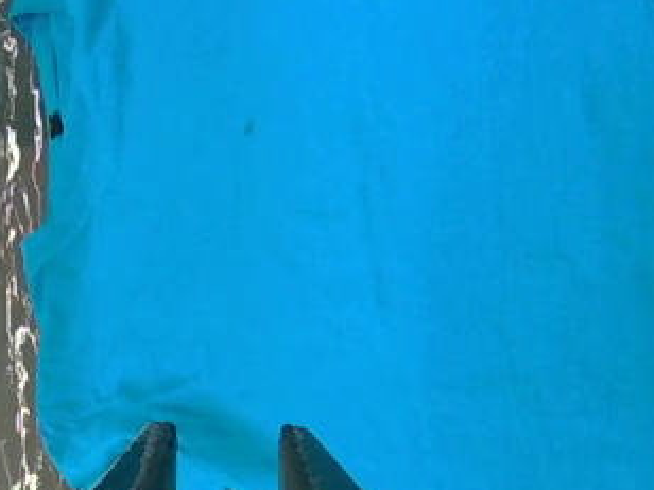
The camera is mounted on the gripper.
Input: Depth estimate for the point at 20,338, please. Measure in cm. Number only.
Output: 60.5
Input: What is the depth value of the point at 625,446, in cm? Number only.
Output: 23.6
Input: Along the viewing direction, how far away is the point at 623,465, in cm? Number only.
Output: 23.7
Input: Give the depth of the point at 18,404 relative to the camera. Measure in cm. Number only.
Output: 60.9
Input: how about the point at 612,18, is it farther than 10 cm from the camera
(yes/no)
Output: Yes.
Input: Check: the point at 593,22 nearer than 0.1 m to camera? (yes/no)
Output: No.
